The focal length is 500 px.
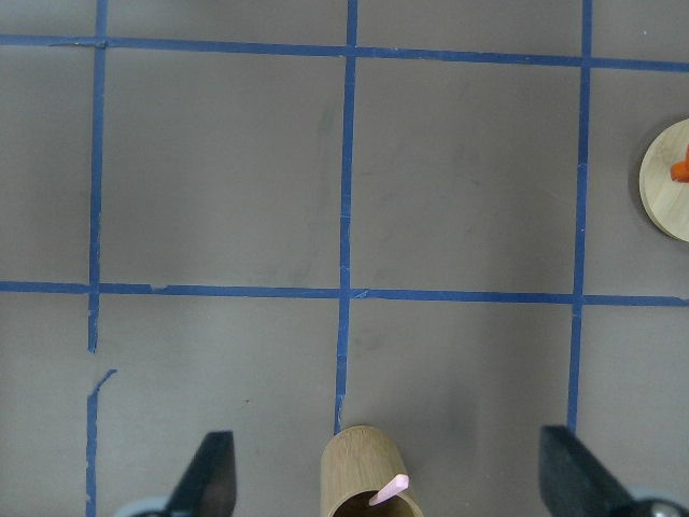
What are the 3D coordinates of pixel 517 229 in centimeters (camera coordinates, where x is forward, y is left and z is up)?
(50.3, -17.1, 2.9)

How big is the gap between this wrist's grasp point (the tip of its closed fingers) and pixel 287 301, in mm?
345

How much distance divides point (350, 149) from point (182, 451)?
34.4 centimetres

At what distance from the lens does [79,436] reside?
0.495 metres

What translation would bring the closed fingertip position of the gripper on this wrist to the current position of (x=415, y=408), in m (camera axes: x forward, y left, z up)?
(0.346, -0.057, -0.094)

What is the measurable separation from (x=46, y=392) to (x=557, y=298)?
517 mm

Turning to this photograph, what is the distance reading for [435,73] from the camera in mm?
494

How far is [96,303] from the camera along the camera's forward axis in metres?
0.491

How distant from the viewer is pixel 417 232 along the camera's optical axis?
499 millimetres

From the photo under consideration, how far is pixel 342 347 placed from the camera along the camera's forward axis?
50.1cm

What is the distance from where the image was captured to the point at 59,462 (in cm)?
49.5

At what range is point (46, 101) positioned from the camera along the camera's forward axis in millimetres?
482

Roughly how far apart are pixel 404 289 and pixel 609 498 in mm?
392

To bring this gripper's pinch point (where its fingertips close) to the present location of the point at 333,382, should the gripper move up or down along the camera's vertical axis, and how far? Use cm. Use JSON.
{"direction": "down", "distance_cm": 6.7}

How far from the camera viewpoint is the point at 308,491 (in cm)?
50.5

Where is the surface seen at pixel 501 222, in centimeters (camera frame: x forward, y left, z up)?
(50.2, -15.5, 3.6)

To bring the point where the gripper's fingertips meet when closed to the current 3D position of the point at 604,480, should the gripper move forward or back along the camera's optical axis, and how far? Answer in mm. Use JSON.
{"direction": "back", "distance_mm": 46}

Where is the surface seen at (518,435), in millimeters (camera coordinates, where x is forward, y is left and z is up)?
(510, -175, -181)

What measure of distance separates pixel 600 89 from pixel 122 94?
0.472m

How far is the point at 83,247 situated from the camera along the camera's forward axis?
1.603ft

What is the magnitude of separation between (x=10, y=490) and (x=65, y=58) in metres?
0.430

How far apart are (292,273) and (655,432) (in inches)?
16.09
